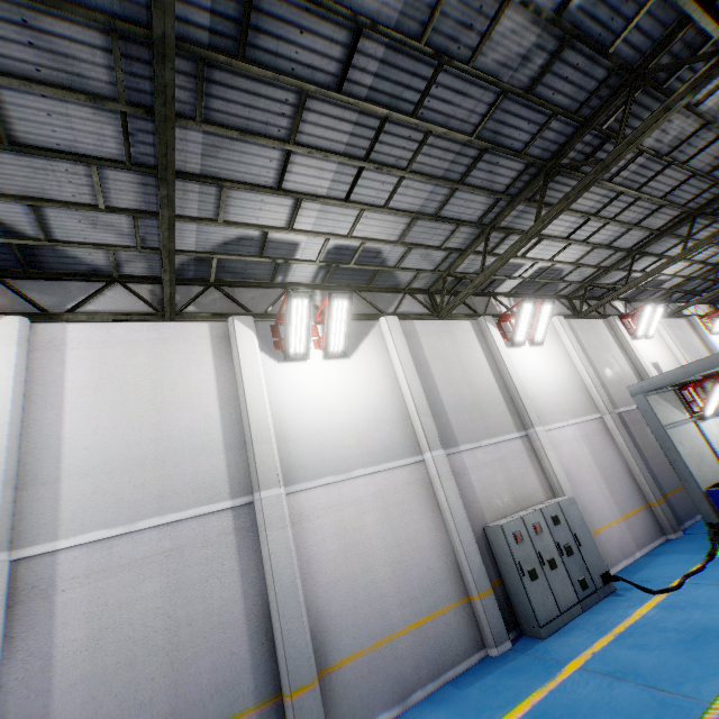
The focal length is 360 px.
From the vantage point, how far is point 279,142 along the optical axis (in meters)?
5.92

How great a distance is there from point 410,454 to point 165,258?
6585 mm

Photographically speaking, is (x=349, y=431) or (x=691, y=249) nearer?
(x=349, y=431)

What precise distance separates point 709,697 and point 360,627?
4972 mm

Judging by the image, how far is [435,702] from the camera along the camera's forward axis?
20.6ft

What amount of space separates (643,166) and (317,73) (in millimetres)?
8661

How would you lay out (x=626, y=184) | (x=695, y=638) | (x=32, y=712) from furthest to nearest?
(x=626, y=184), (x=695, y=638), (x=32, y=712)

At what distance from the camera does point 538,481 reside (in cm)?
1002

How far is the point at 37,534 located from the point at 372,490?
225 inches

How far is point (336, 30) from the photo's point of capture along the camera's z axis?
4.82m

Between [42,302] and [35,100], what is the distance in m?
3.72

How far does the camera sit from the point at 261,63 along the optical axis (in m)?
4.93

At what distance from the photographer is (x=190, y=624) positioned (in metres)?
5.67

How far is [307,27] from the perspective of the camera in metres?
4.70

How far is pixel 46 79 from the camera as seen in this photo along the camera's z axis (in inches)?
177

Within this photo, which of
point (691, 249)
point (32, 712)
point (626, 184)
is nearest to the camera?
point (32, 712)

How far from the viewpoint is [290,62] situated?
501cm

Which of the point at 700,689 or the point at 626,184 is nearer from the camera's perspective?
the point at 700,689

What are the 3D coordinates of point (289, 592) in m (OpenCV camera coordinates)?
(-1.21, 4.02, 6.21)

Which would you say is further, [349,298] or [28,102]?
[349,298]

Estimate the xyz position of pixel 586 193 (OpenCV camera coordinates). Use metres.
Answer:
(5.97, -4.35, 9.43)

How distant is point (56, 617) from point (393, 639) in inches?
215

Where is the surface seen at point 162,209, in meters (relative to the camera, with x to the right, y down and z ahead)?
(-2.87, -2.18, 5.23)
